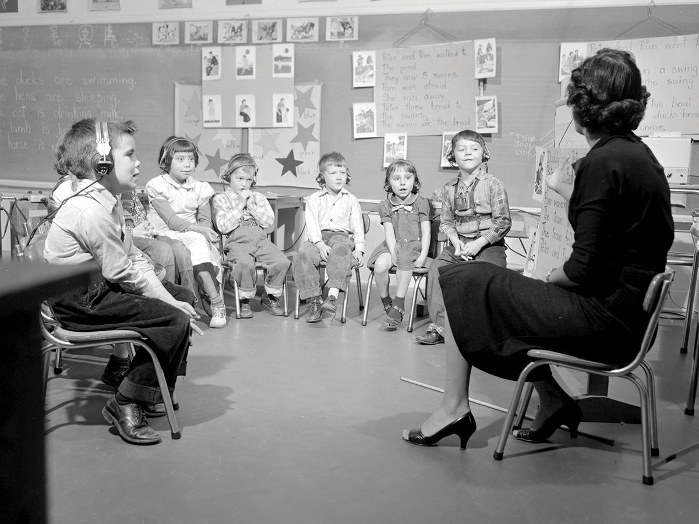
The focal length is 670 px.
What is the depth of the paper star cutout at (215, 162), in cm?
576.2
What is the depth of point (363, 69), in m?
5.363
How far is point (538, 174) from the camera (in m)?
3.500
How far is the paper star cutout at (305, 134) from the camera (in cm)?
557.0
